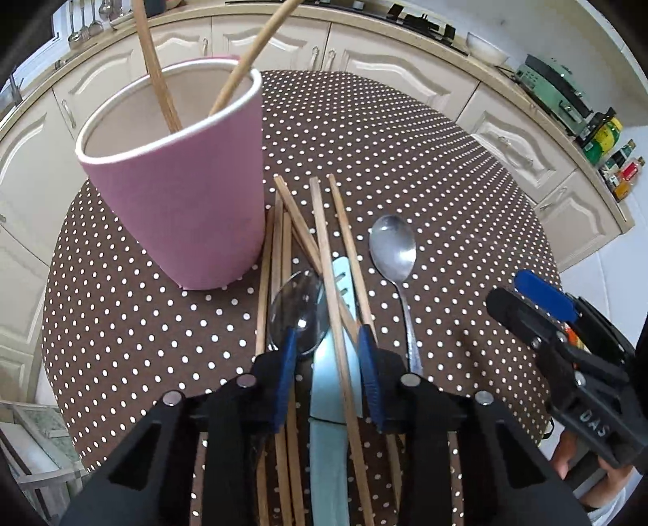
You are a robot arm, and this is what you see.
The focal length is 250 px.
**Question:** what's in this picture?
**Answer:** A wide-angle kitchen view of black gripper jaws over a brown polka-dot tabletop with a pink cup, wooden sticks, spoons and a pale blue utensil.

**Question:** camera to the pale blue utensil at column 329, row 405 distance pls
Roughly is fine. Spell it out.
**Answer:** twelve centimetres

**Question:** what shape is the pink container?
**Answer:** It's a round, open-topped cup that tapers toward the base.

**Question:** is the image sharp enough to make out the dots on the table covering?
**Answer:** Yes, the white dots are clearly visible.

